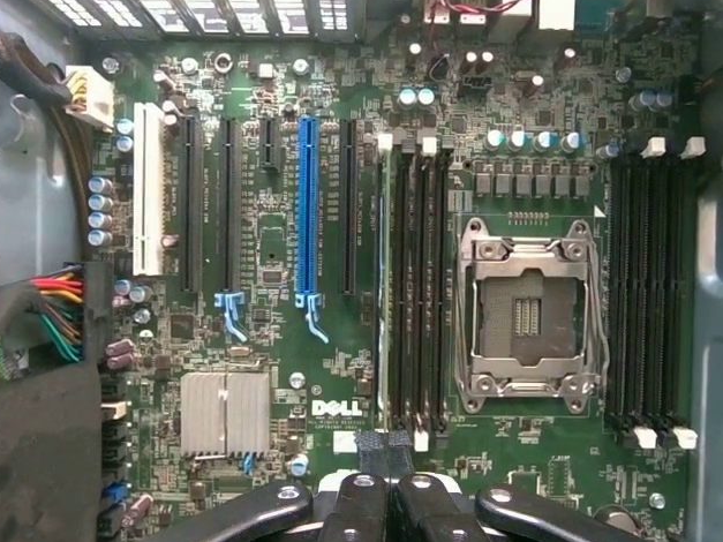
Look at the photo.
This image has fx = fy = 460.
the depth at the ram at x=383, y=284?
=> The distance from the camera to the ram at x=383, y=284 comes out to 23.3 centimetres.
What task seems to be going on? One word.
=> Assembly
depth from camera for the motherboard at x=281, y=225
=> The motherboard at x=281, y=225 has a depth from the camera of 24.2 centimetres.
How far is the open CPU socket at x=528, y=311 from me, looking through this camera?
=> From the viewpoint of this photo, the open CPU socket at x=528, y=311 is 24.2 centimetres away.
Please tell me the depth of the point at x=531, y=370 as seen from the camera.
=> The point at x=531, y=370 is at a depth of 23.8 centimetres.
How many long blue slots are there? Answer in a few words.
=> Just one
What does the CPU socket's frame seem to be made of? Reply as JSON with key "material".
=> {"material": "metal"}
